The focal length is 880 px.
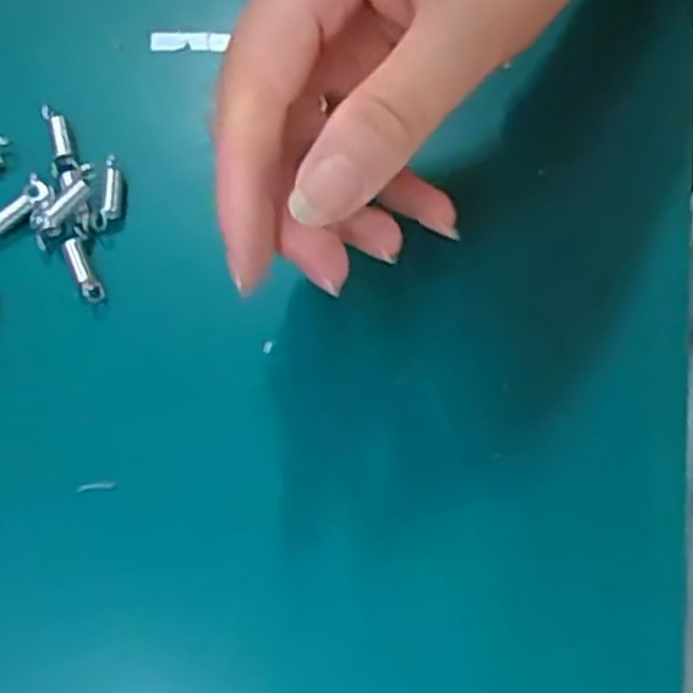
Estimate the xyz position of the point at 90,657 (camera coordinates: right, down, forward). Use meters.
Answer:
(-0.080, 0.097, 0.269)

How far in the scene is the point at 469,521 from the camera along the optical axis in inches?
10.33

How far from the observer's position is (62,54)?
0.32 meters

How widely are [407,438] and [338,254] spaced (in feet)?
0.24

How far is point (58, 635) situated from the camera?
26.9cm

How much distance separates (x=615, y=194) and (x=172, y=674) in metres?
0.21

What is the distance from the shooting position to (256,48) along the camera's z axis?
19.7 cm

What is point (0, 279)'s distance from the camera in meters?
0.28

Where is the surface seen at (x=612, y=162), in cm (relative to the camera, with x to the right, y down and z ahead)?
(8.7, -6.0, 29.1)

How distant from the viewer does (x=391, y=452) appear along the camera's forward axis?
0.864 ft

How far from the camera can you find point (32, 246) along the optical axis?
283 mm

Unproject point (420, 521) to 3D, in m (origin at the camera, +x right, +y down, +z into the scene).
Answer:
(0.022, 0.053, 0.264)

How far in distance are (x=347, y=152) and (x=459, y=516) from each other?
120 mm

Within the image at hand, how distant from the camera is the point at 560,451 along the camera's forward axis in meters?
0.26

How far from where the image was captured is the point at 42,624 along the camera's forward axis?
0.882 feet
